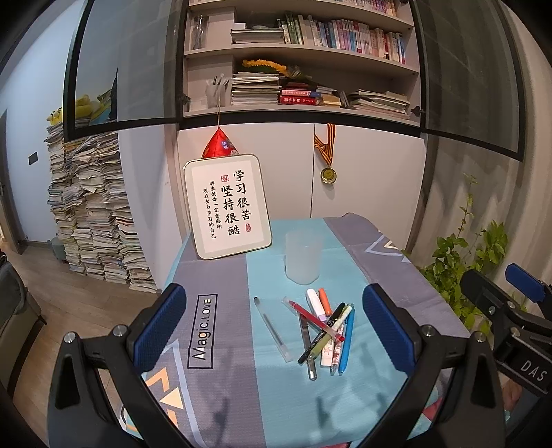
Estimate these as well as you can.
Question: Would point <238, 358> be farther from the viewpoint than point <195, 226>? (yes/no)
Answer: no

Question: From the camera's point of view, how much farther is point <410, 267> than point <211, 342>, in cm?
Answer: ~15.7 centimeters

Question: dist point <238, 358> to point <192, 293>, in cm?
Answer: ~17.4 centimeters

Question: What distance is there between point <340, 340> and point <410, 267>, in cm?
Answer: ~30.4 centimeters

